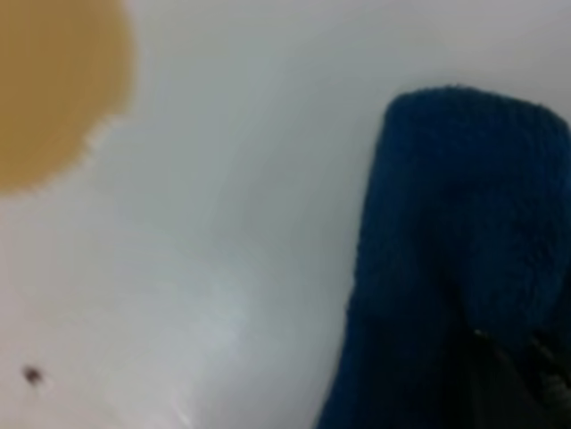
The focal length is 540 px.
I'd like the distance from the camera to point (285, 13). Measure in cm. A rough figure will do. Point (285, 13) sits about 14 centimetres away.
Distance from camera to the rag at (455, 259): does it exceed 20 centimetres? No.
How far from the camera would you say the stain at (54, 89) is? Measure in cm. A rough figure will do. Maybe 13 centimetres.
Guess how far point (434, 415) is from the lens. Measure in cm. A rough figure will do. Close to 12 centimetres.
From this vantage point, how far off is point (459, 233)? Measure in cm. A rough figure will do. Approximately 12 centimetres.
